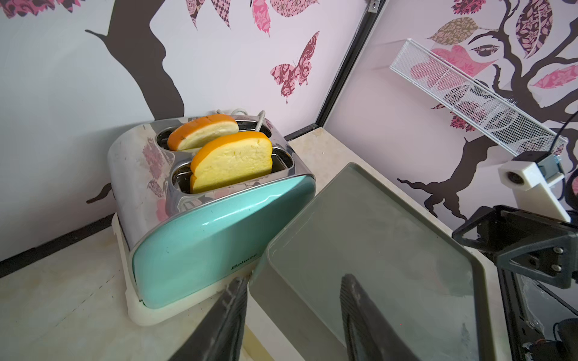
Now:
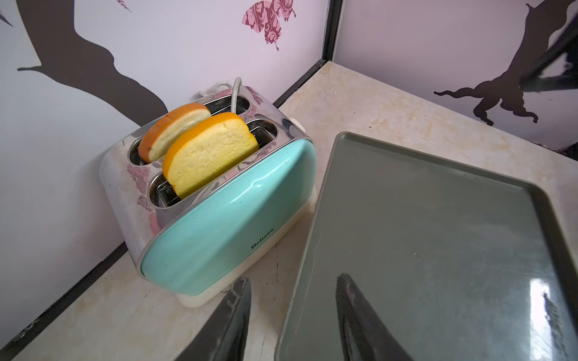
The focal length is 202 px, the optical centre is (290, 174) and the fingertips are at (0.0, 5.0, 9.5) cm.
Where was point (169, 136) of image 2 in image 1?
[202, 134]
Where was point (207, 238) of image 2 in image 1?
[213, 236]
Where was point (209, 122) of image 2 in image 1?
[247, 135]
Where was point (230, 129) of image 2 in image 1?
[260, 147]
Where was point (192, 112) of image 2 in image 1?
[227, 122]
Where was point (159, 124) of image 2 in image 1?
[198, 121]
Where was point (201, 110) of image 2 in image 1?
[233, 123]
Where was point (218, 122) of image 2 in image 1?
[255, 137]
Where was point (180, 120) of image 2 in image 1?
[217, 125]
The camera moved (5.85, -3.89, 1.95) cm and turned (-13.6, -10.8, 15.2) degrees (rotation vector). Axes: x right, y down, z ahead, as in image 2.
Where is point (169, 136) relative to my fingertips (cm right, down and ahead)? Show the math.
Match in image 1: (202, 134)
Lens distortion: small
With the camera's turn undone = (202, 134) rotated by (13.6, 10.8, -15.2) degrees = (227, 106)
Shift in x = 227 - 169 = 58 px
Pixels from centre = 227 - 290 = -63 px
Depth = (focal length × move right - pixels from centre × move ahead) / shift = (202 × 5.85 - (-63) × 1.95) / 58 = (1181.7 - (-122.85)) / 58 = 1304.55 / 58 = 22.5 cm
Right of the camera ≈ -13.6 cm
Down from the camera ≈ -4.0 cm
From the fingertips = (right, down, depth) - fingertips = (-13.6, -4.0, 22.5) - (0.0, 5.0, 9.5) = (-13.6, -9.0, 13.0) cm
If I closed now, would that point be between the fingertips? no
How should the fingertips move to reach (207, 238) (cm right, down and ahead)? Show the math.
Match in image 1: (213, 236)
Lens distortion: small
With the camera's turn undone = (213, 236) rotated by (13.6, 10.8, -15.2) degrees = (267, 196)
Shift in x = 267 - 207 = 60 px
Pixels from centre = 267 - 290 = -23 px
Depth = (focal length × move right - pixels from centre × move ahead) / shift = (202 × 5.85 - (-23) × 1.95) / 60 = (1181.7 - (-44.85)) / 60 = 1226.55 / 60 = 20.4 cm
Right of the camera ≈ -8.4 cm
Down from the camera ≈ 6.0 cm
From the fingertips = (right, down, depth) - fingertips = (-8.4, 6.0, 20.4) - (0.0, 5.0, 9.5) = (-8.4, 1.0, 10.9) cm
If I closed now, would that point be between the fingertips? no
